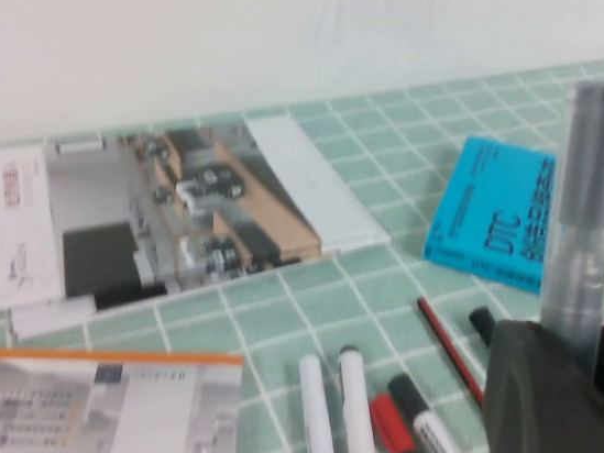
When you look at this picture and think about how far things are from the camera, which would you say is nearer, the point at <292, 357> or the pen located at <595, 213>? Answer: Going with the pen located at <595, 213>.
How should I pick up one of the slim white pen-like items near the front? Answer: Grip it gently around the middle of its barrel and lift straight up so its neighbours don't roll.
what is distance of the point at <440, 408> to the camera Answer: I'd say 0.421 meters.
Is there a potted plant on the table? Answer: No, there isn't one.
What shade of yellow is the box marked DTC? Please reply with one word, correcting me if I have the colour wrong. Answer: Blue
